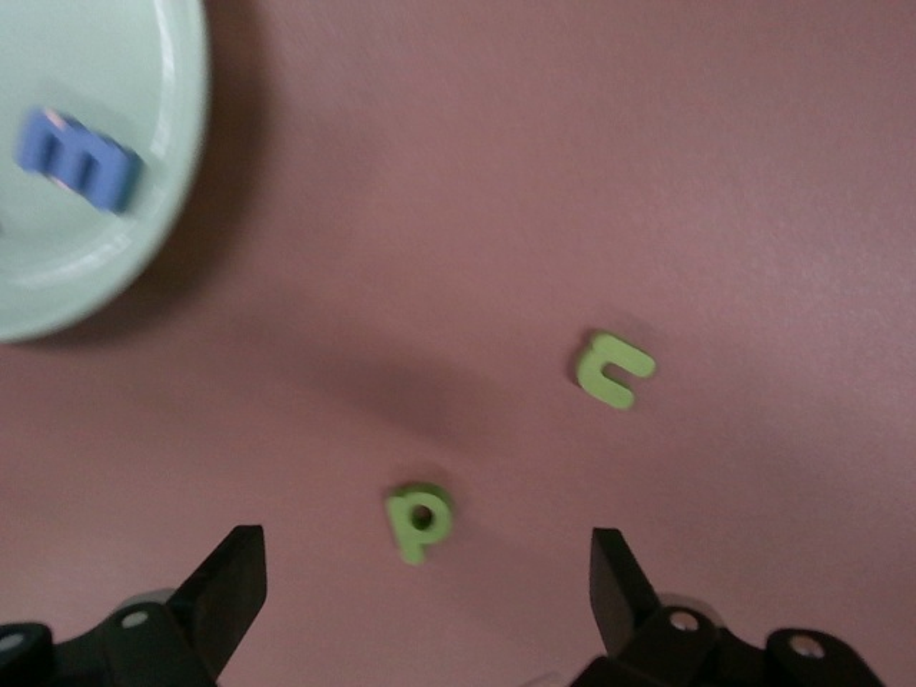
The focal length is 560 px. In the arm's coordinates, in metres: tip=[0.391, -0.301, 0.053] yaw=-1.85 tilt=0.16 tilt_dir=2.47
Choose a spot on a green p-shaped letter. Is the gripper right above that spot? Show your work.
Green p-shaped letter: pixel (418, 520)
Where the gripper would land: (446, 466)
Error right in the picture ~ -0.013 m
Error up in the picture ~ -0.024 m
Picture right, in the arm's axes = (cos(yaw), sin(yaw)) = (cos(-1.85), sin(-1.85)) = (-0.276, -0.961)
Picture up, in the arm's axes = (-sin(yaw), cos(yaw)) = (0.961, -0.276)
Move = error right * picture right + error up * picture up = -0.013 * (-0.276, -0.961) + (-0.024) * (0.961, -0.276) = (-0.019, 0.019) m
Target = tip + move = (0.391, -0.301) + (-0.019, 0.019) = (0.372, -0.282) m
Length of the move = sqrt((-0.019)**2 + 0.019**2) = 0.027 m
Lined up (within 0.02 m)? 0.027 >= 0.02, so no
